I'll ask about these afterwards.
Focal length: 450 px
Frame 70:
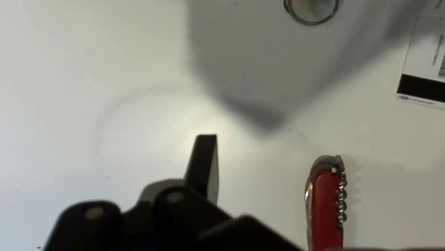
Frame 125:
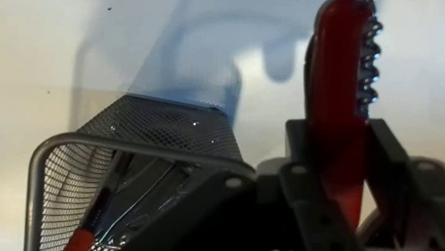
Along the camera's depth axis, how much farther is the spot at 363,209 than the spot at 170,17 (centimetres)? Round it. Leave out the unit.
6
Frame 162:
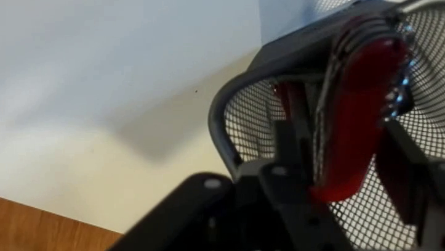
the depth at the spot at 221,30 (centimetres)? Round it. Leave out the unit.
25
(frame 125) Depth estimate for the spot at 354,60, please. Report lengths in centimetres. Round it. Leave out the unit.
15
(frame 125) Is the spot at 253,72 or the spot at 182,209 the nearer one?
spot at 182,209
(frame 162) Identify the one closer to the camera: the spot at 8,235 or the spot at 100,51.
spot at 100,51
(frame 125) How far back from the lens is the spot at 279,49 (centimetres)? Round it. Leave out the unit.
28
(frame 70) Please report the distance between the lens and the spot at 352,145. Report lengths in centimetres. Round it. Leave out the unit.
28
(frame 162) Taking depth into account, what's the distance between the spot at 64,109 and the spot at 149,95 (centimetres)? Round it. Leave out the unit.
5
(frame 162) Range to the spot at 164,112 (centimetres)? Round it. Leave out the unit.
28
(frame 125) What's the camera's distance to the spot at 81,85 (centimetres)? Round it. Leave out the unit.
29
